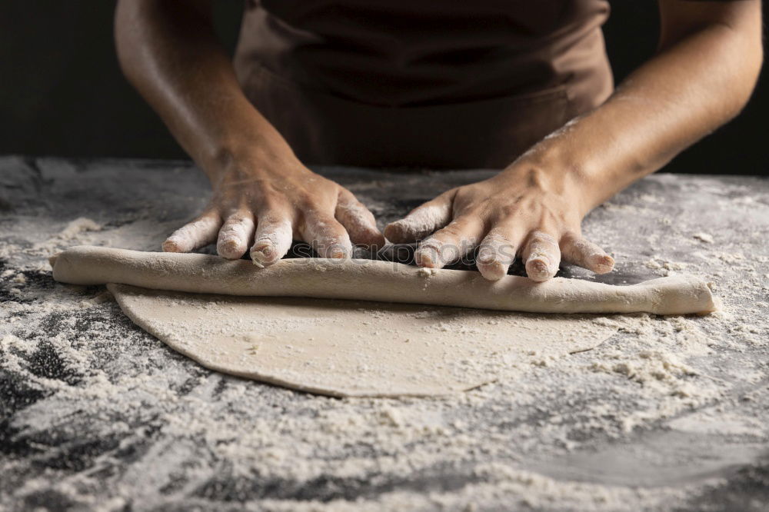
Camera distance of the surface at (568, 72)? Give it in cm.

Maybe 120.1 cm.

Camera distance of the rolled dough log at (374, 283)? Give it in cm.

Maybe 87.1 cm.

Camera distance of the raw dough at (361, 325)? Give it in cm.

Maybe 84.7 cm.

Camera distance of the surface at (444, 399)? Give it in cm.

Maybe 75.3 cm.

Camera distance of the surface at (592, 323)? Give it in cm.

Maybe 84.9 cm.

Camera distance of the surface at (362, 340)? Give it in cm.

Maybe 82.3 cm.

